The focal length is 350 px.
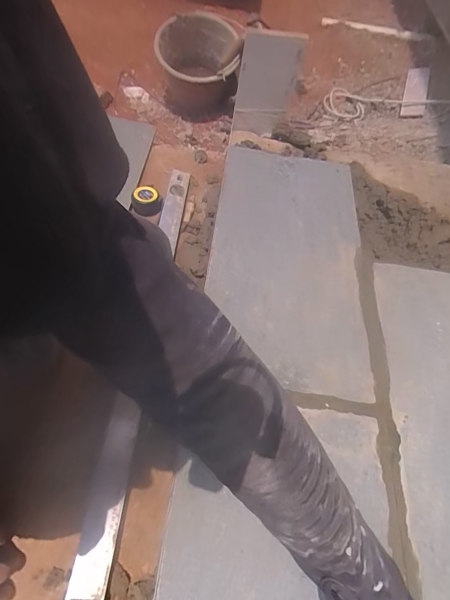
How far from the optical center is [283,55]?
75.7 cm

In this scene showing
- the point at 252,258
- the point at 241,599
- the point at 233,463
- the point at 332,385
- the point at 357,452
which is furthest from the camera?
the point at 252,258

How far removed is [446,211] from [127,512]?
966 mm

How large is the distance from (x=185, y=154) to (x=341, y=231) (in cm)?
54.5

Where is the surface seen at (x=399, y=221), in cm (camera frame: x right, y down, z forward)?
(41.0, -18.4, 82.6)

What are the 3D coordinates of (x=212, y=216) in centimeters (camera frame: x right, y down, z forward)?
(-3.0, -20.2, 85.5)

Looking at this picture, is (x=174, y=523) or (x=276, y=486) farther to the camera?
(x=174, y=523)

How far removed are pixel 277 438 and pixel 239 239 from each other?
52.1 centimetres

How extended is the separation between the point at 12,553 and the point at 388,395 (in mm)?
604

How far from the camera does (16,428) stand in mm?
594

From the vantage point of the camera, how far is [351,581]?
24.5 centimetres

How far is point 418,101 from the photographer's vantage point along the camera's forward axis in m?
1.178

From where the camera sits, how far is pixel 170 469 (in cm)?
58.6

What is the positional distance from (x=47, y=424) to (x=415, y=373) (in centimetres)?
61.8

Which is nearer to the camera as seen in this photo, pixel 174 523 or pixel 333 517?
pixel 333 517

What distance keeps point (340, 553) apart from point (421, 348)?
448 millimetres

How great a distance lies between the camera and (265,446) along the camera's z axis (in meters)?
0.220

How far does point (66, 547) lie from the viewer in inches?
20.41

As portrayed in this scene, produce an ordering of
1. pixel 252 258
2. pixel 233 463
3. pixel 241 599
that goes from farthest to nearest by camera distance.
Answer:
pixel 252 258 → pixel 241 599 → pixel 233 463

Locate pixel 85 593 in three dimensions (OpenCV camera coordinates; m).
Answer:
(-0.184, 0.387, 0.465)

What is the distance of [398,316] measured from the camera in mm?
626

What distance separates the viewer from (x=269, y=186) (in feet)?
2.608

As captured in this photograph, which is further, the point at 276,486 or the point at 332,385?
the point at 332,385
